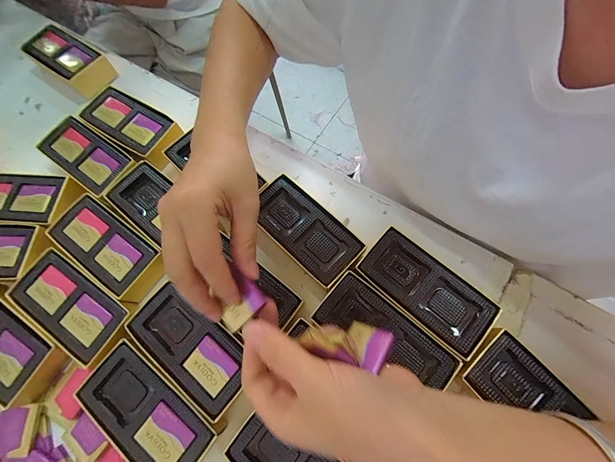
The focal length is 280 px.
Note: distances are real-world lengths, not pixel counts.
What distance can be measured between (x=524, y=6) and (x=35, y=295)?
427 millimetres

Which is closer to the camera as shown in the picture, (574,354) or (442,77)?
(442,77)

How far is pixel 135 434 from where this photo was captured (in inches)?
8.54

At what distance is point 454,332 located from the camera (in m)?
0.233

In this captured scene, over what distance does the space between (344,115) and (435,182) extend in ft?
3.646

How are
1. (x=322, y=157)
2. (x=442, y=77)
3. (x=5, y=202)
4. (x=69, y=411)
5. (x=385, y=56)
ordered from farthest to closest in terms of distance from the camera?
1. (x=322, y=157)
2. (x=5, y=202)
3. (x=69, y=411)
4. (x=385, y=56)
5. (x=442, y=77)

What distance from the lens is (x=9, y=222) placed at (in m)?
0.286

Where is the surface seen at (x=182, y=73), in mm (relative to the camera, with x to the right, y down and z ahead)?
(-273, -343, 606)

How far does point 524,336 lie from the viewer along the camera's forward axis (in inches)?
9.93

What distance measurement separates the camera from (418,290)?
0.814ft

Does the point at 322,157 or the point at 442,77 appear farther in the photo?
the point at 322,157

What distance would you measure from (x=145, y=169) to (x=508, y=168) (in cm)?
33.2

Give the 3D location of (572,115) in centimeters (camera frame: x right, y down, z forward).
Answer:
(15.2, -6.6, 15.9)

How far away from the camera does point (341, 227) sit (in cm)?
26.5

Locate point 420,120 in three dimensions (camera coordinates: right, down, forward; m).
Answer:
(0.090, -0.087, 0.221)

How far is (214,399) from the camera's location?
0.223 meters

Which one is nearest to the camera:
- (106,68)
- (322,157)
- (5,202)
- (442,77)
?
(442,77)

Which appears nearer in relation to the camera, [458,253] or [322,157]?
[458,253]

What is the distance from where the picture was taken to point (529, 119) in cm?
17.3

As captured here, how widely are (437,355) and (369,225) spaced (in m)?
0.135

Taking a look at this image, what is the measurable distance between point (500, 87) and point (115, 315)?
0.346 meters

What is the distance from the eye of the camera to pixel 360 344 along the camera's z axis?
0.187 m

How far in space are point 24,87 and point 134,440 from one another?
0.481 m
